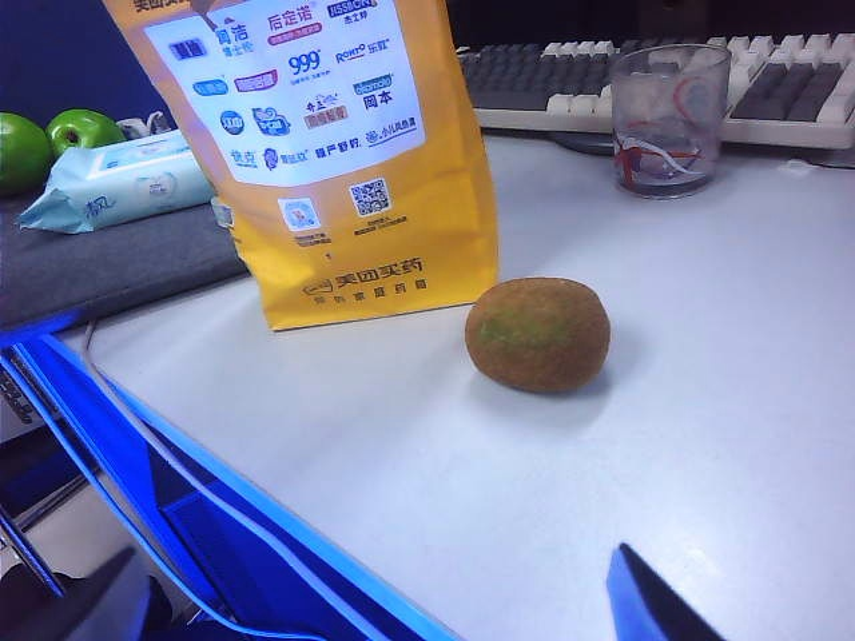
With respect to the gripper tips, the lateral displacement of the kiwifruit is 54 mm right.
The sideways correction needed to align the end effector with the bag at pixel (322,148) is 53 mm left.
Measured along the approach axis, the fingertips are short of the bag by 242 mm.
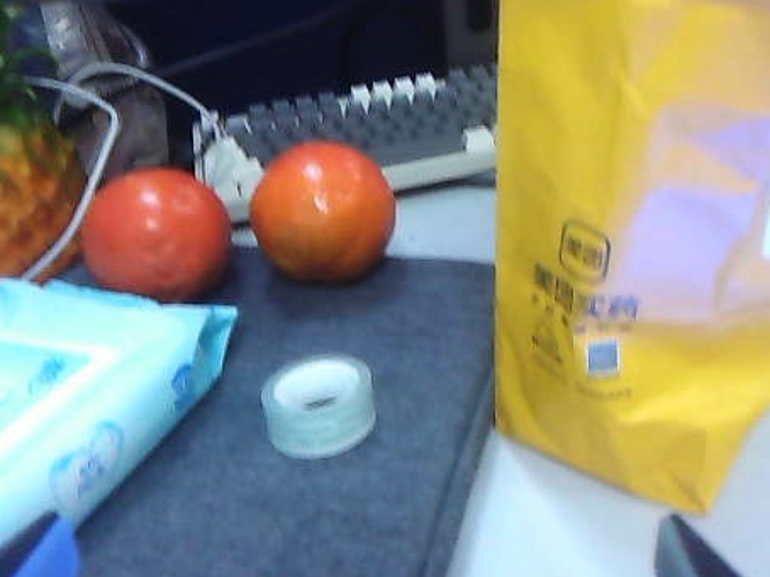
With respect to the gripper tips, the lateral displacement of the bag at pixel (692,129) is 84 mm right.
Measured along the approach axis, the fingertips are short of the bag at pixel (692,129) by 149 mm.
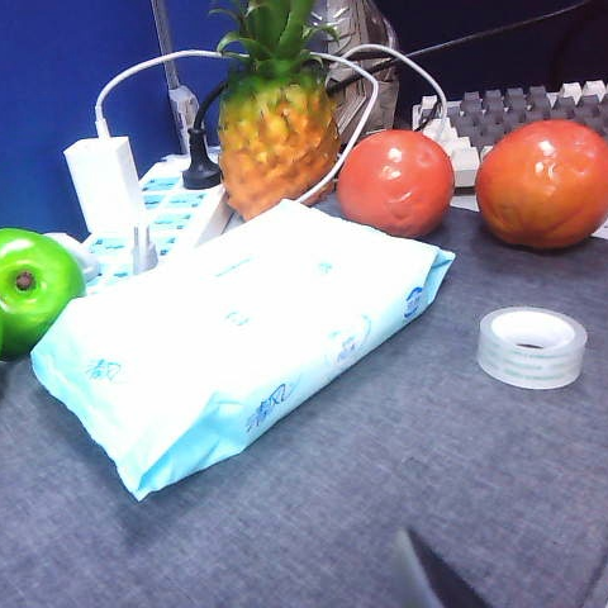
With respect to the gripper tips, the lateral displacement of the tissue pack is 11 mm right.
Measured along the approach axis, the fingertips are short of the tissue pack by 162 mm.
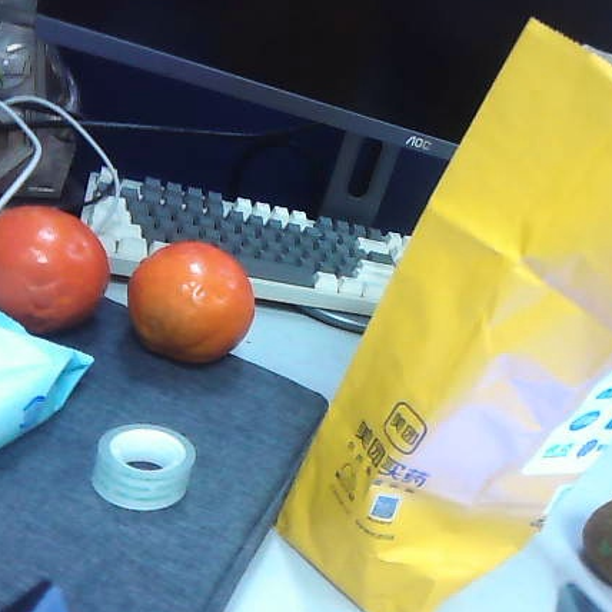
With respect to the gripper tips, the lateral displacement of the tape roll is 108 mm left.
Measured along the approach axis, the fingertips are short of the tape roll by 192 mm.
